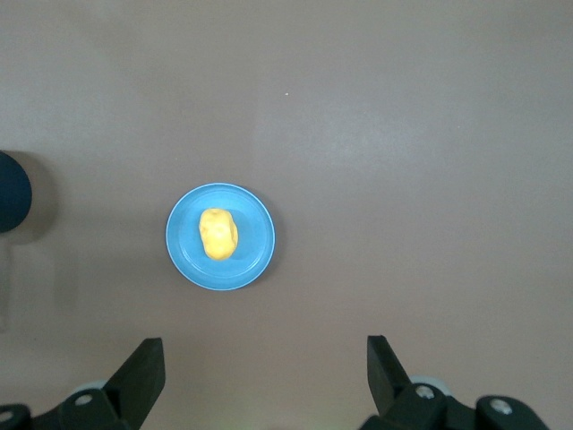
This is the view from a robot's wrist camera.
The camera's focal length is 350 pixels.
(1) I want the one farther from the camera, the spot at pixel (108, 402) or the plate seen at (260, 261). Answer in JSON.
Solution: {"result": "plate seen at (260, 261)"}
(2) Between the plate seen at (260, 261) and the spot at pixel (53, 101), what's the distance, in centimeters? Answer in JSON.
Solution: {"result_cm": 47.8}
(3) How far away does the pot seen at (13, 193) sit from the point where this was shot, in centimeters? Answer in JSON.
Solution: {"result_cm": 58.9}
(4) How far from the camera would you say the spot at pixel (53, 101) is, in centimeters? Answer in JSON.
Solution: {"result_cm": 62.5}
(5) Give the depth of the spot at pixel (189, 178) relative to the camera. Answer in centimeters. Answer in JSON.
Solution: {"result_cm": 63.9}
